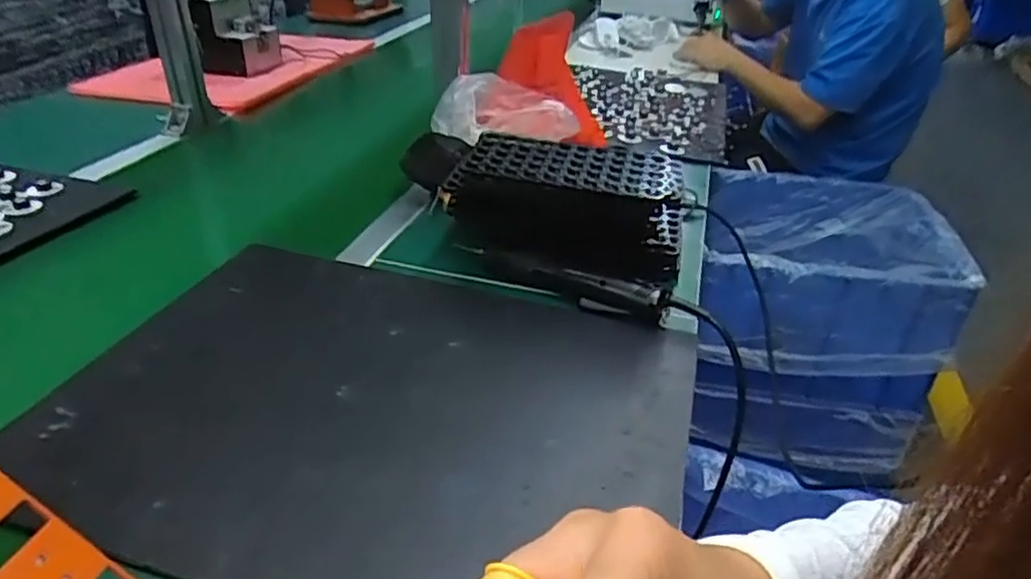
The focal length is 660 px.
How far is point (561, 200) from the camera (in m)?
0.65
